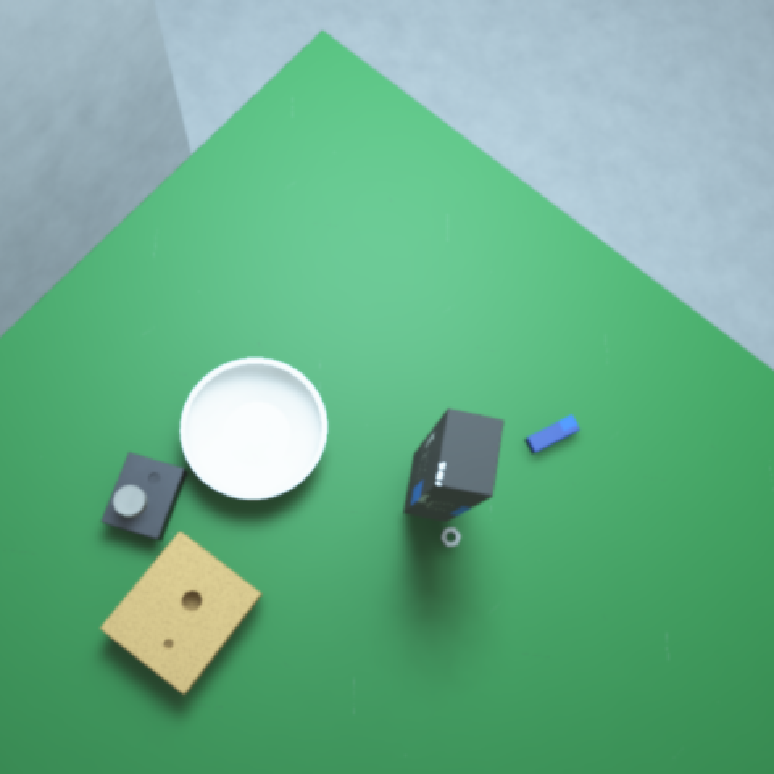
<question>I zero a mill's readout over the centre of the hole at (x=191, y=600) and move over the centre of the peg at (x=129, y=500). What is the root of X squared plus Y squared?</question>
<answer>101 millimetres</answer>
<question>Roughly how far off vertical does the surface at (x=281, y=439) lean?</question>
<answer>88 degrees</answer>
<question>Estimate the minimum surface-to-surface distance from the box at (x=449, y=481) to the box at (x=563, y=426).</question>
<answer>72 millimetres</answer>
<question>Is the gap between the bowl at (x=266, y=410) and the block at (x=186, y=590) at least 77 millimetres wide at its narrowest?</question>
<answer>no</answer>
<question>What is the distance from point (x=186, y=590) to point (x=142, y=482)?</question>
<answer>104 millimetres</answer>
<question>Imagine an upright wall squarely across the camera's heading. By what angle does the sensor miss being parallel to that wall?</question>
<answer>73 degrees</answer>
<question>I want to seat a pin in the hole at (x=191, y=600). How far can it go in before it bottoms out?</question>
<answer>19 millimetres</answer>
